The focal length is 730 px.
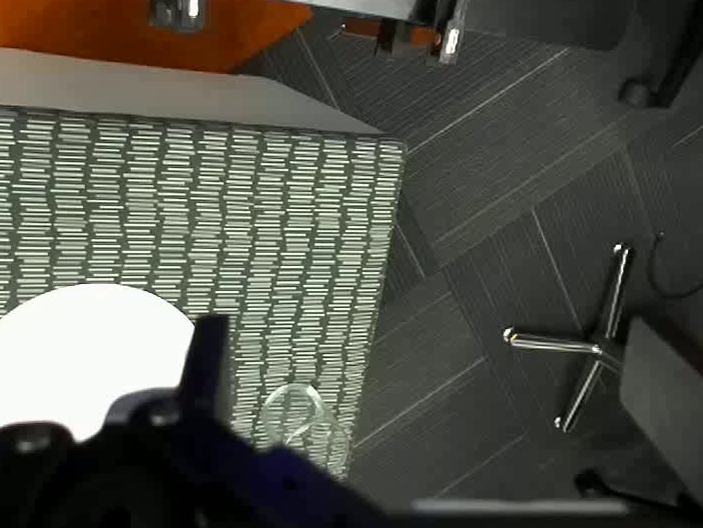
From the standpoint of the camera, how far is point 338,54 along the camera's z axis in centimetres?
132.7

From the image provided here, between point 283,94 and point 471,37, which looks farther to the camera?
point 471,37

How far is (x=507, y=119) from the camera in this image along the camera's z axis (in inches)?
59.62

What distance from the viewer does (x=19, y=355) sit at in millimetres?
734

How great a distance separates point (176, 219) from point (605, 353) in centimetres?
130.5

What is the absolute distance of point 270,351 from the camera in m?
0.853

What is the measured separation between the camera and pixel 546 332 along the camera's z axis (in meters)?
1.778

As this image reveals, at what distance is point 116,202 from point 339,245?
0.252 meters

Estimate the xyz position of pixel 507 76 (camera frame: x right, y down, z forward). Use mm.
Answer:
(305, -370, 1476)

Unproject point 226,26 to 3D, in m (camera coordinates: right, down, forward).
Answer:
(-0.211, -0.398, 1.213)

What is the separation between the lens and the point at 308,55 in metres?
1.307

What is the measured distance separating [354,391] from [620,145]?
1012 mm

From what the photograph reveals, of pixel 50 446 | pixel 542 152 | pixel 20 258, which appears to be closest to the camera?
pixel 50 446

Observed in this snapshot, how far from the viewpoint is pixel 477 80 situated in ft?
4.777

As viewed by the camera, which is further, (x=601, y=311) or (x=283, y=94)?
(x=601, y=311)

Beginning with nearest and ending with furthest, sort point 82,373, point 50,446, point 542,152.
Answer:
point 50,446 < point 82,373 < point 542,152

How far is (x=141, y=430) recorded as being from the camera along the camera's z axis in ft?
0.359

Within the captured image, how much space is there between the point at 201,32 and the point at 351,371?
64.4cm

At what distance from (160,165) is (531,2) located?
379mm

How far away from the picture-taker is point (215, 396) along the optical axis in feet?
0.412

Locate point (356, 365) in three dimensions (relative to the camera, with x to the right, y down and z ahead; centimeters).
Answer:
(0.5, 12.5, 90.7)

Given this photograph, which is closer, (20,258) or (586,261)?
(20,258)

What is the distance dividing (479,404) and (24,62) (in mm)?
1286
